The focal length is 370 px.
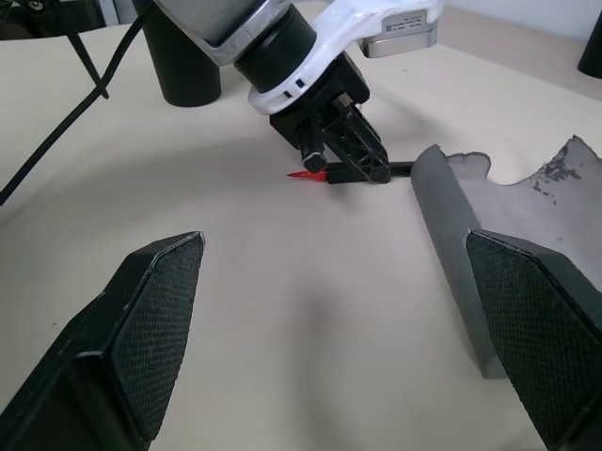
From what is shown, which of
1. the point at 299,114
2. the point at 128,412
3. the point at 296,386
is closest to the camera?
the point at 128,412

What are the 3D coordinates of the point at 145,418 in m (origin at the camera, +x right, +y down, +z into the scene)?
(-0.027, 0.034, 0.065)

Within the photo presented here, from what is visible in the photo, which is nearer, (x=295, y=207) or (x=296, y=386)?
(x=296, y=386)

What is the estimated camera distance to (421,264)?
215 mm

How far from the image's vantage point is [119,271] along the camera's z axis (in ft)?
0.232

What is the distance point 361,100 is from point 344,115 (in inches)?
0.64

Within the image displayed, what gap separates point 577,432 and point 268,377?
0.415ft

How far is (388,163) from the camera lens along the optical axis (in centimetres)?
27.6

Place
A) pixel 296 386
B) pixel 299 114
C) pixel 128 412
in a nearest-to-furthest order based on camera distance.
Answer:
pixel 128 412 → pixel 296 386 → pixel 299 114

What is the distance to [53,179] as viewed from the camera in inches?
10.73

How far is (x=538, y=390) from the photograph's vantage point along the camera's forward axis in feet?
0.231

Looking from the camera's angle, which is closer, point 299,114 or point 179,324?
point 179,324

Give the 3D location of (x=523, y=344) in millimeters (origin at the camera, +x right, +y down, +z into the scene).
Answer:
(46, 24, 75)

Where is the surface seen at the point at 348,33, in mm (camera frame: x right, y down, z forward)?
(29, -105, 201)

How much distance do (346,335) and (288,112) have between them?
131 millimetres

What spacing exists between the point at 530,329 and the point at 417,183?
0.633 ft

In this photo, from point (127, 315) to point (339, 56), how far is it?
0.196m

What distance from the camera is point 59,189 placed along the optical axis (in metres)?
0.265

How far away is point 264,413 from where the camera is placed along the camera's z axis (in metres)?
0.156

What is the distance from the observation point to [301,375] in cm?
16.8

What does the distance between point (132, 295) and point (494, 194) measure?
252 mm

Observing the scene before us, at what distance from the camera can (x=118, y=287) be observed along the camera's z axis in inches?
2.62
